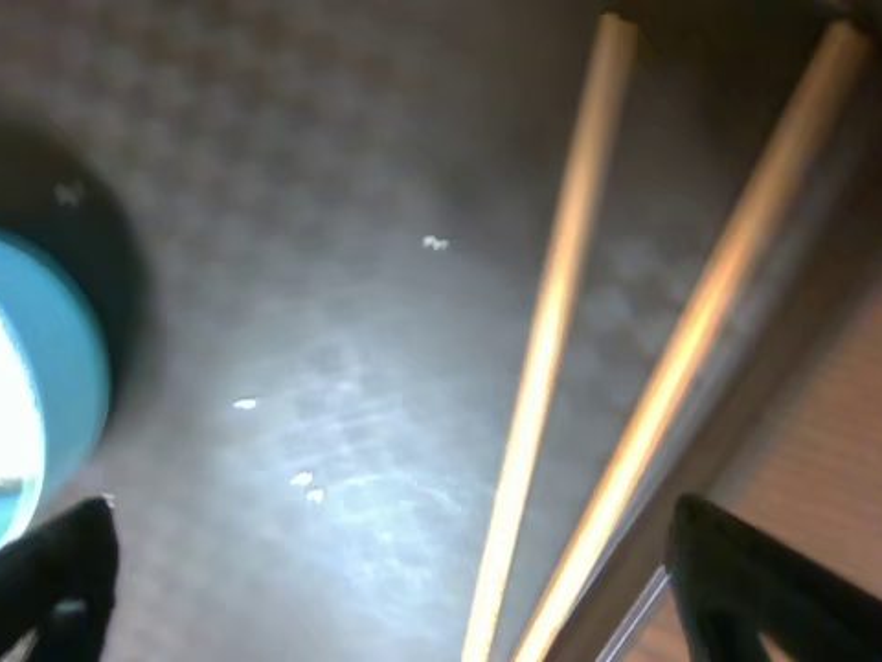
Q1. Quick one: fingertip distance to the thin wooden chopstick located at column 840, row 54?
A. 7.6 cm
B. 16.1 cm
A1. B

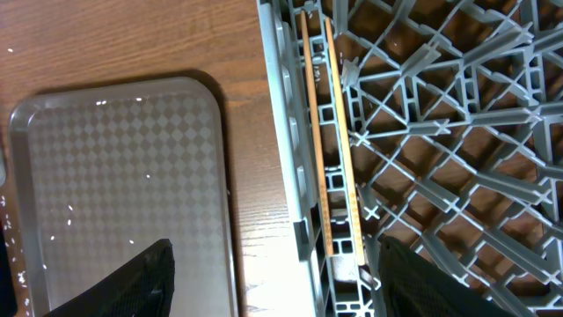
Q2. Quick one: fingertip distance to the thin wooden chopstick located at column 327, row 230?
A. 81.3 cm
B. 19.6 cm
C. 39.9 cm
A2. B

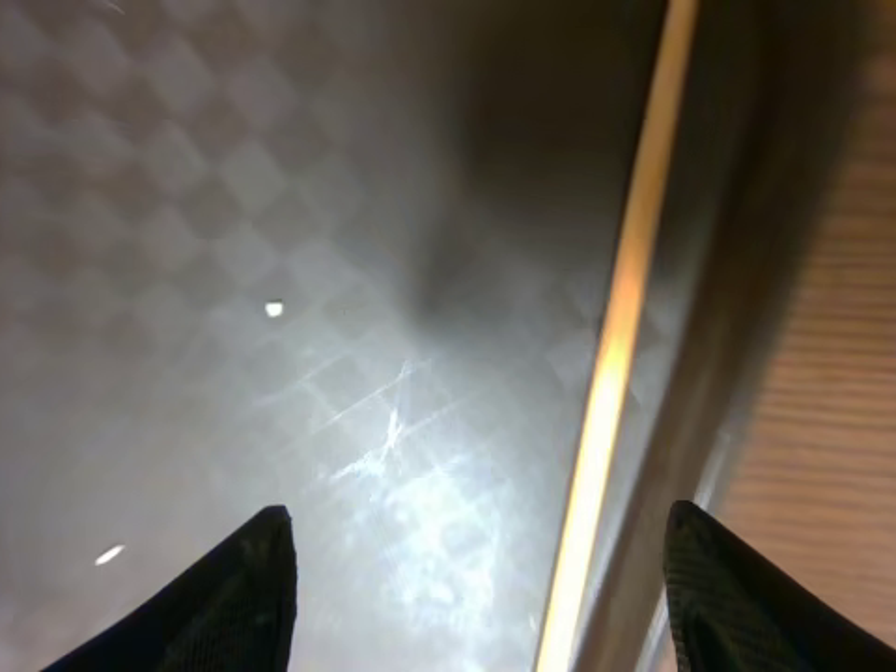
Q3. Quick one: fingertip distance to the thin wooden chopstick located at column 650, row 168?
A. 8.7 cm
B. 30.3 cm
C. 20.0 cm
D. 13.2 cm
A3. A

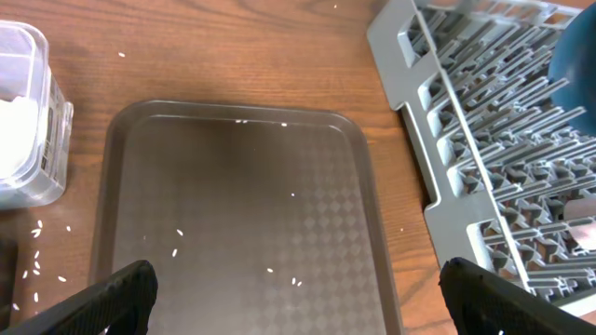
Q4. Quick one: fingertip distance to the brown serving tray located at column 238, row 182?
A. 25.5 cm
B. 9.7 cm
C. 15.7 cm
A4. A

